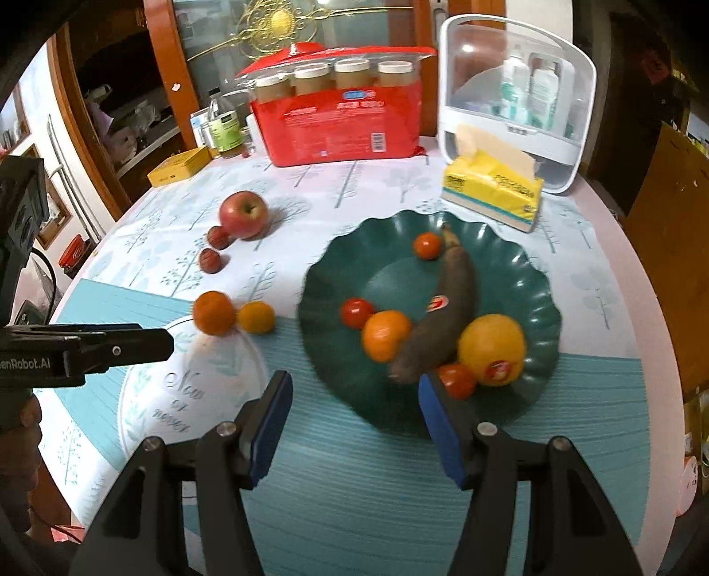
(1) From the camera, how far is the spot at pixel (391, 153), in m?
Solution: 0.430 meters from the camera.
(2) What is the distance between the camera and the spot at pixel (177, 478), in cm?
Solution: About 6.0 centimeters.
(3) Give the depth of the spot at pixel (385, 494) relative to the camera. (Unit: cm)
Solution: About 15.9 centimeters.
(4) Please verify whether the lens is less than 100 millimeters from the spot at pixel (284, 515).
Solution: no
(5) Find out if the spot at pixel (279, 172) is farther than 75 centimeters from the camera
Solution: no
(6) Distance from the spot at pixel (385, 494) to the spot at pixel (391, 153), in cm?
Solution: Straight line: 49.1 centimeters.
